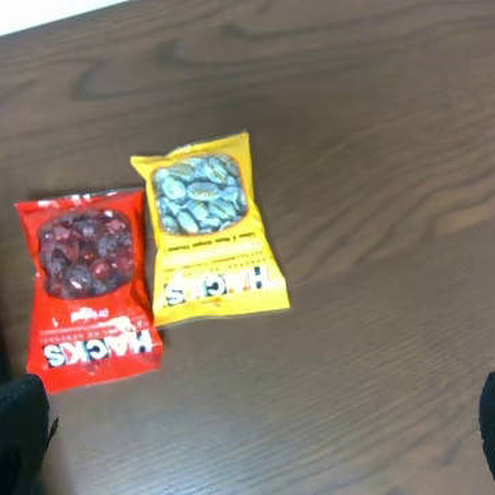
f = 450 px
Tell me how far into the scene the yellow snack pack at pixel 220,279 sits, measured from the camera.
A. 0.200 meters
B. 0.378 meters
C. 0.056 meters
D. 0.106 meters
B
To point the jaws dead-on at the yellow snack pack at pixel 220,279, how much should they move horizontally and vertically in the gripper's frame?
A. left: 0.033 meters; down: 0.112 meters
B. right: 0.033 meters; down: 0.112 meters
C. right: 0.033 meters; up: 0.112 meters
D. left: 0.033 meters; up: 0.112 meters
A
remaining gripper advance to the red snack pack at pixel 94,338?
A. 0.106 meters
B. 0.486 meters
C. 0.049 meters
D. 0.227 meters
D
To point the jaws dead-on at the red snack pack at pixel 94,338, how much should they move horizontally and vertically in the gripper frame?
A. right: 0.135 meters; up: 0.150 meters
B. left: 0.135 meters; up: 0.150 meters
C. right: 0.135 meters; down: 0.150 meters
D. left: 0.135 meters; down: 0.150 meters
D
